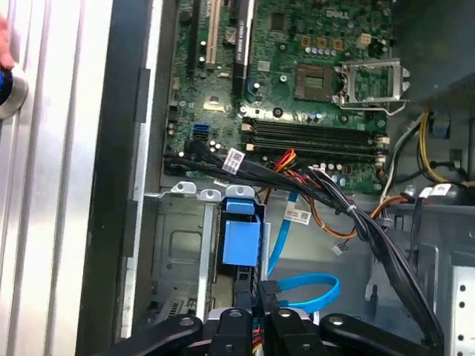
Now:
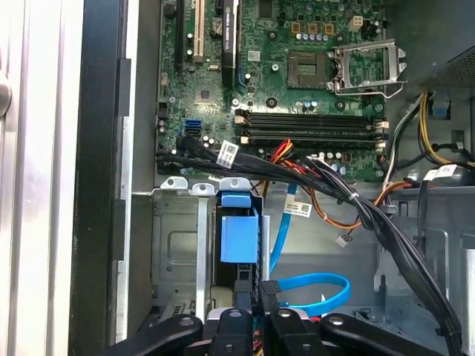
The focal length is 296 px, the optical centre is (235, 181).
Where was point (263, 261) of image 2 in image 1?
[262, 265]
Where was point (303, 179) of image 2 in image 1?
[304, 189]
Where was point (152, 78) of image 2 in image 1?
[165, 83]
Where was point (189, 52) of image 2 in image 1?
[201, 59]
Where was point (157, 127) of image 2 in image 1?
[166, 130]
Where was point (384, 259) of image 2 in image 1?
[376, 269]
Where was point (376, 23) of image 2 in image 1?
[383, 41]
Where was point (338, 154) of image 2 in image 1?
[338, 166]
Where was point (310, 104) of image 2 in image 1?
[315, 115]
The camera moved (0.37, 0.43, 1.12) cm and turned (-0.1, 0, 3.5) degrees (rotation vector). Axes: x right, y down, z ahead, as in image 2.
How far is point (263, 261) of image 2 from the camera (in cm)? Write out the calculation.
Match in image 1: (262, 265)
Lens distortion: small
With the camera's turn undone = (262, 265) rotated by (0.1, 0, -3.5) degrees = (267, 263)
Shift in x = 267 - 263 = 4 px, too small to triangulate
Depth ≈ 17.7 cm
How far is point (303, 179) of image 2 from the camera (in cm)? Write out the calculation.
Match in image 1: (304, 189)
Lens distortion: small
With the camera's turn undone = (304, 189) rotated by (0.1, 0, -3.5) degrees = (304, 184)
Shift in y = 184 - 179 = 5 px, too small to triangulate
Depth ≈ 25.0 cm
